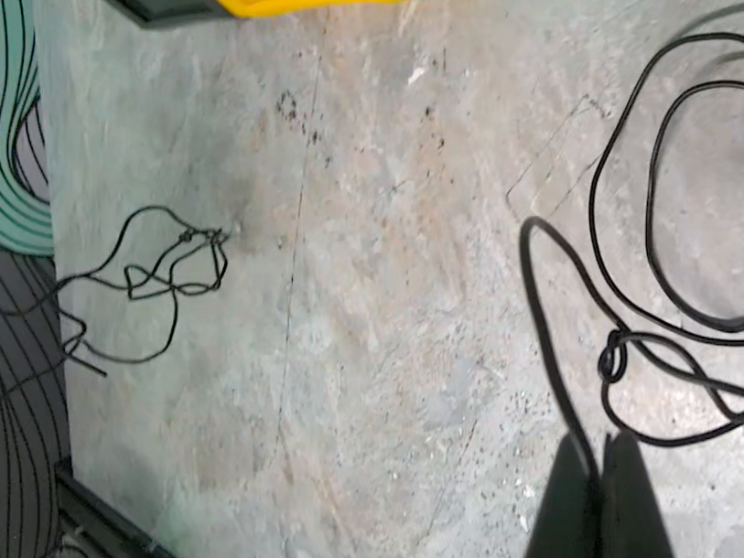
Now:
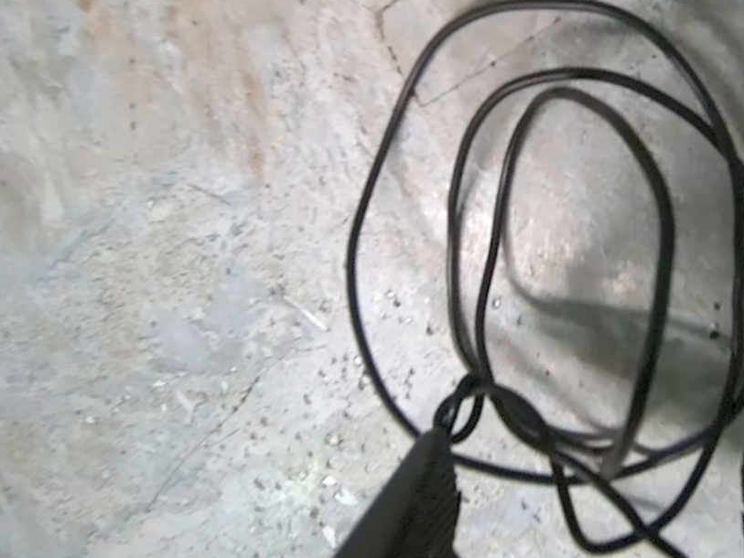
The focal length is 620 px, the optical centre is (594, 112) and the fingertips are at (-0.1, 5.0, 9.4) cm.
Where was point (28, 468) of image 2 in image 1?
[365, 522]
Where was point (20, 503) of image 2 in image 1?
[360, 550]
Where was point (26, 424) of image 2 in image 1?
[363, 489]
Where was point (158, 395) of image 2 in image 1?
[428, 447]
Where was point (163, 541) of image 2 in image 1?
[437, 555]
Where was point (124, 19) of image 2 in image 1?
[400, 227]
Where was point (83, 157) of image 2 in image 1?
[386, 307]
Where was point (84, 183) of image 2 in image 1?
[387, 322]
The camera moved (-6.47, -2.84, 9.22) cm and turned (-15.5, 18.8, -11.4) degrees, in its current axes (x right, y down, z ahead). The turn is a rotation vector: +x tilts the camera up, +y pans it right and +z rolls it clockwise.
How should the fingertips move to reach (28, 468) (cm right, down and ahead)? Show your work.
Same point in image 1: (365, 522)
Lens distortion: small, but non-square pixels can throw off triangulation
Depth by eye ≈ 18.4 cm
Right of the camera ≈ -16.9 cm
Down from the camera ≈ 10.0 cm
From the fingertips = (right, down, depth) - fingertips = (-16.9, 10.0, 18.4) - (-0.1, 5.0, 9.4) = (-16.8, 5.0, 9.0) cm
Would the fingertips close on that exact spot? no
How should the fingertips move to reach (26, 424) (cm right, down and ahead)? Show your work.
Same point in image 1: (363, 489)
Lens distortion: small, but non-square pixels can throw off triangulation
Depth by eye ≈ 17.9 cm
Right of the camera ≈ -16.5 cm
Down from the camera ≈ 8.5 cm
From the fingertips = (right, down, depth) - fingertips = (-16.5, 8.5, 17.9) - (-0.1, 5.0, 9.4) = (-16.4, 3.5, 8.5) cm
Would the fingertips close on that exact spot? no
